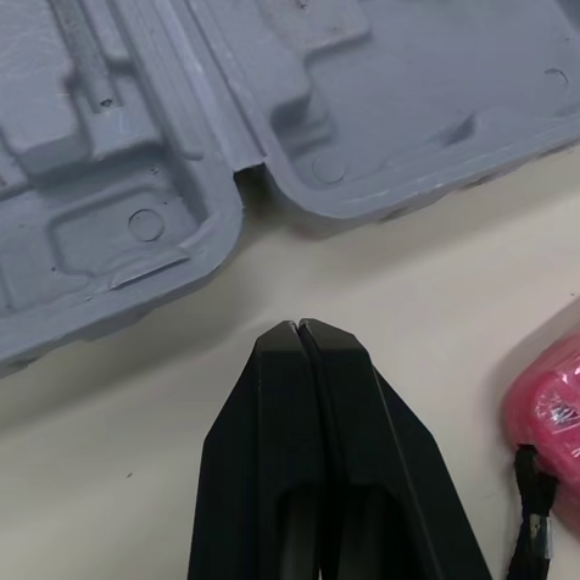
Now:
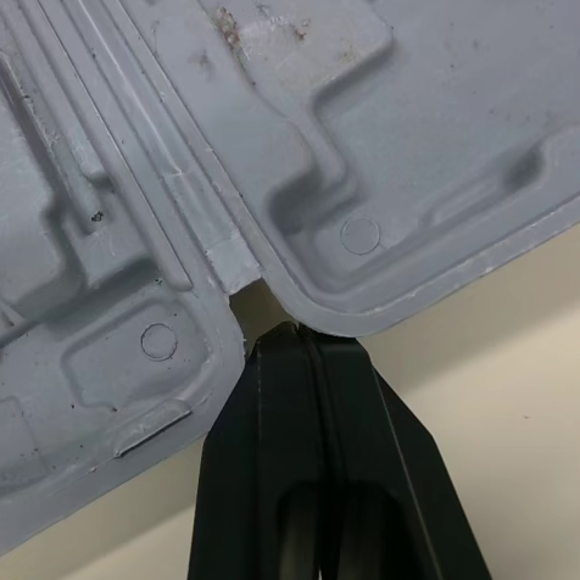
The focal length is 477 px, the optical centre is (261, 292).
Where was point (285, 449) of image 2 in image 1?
on the gripper
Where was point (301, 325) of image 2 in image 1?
on the gripper
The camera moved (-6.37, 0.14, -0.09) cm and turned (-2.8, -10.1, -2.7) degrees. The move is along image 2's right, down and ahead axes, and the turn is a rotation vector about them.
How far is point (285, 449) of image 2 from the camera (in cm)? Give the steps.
Same point in image 1: it moves with the camera, so can't triangulate
Estimated depth ≈ 6.1 cm
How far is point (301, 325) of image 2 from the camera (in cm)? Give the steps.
Same point in image 1: it moves with the camera, so can't triangulate
Estimated depth ≈ 9.0 cm
